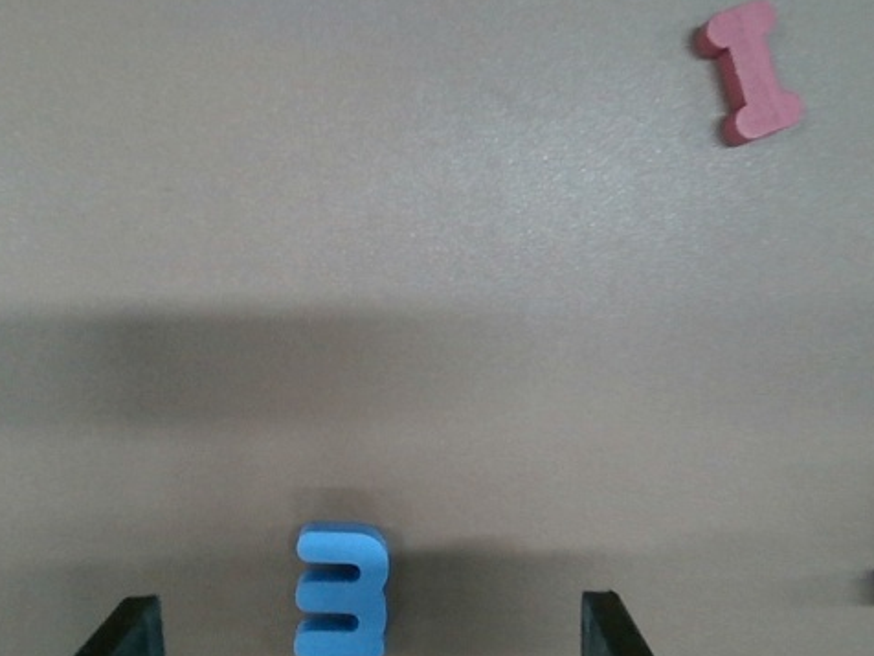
how much to nudge the hand left or right for the small blue foam letter near (340, 590)
[inches]
=> 0.4 left
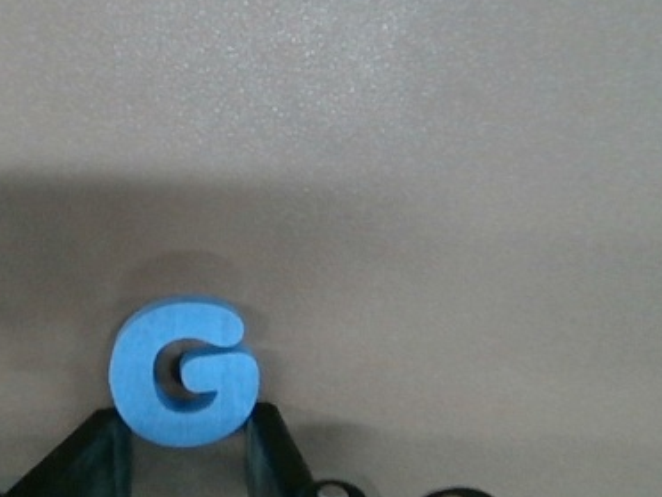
how much to nudge the hand left or right for the small blue foam letter
[inches]
=> 0.3 right
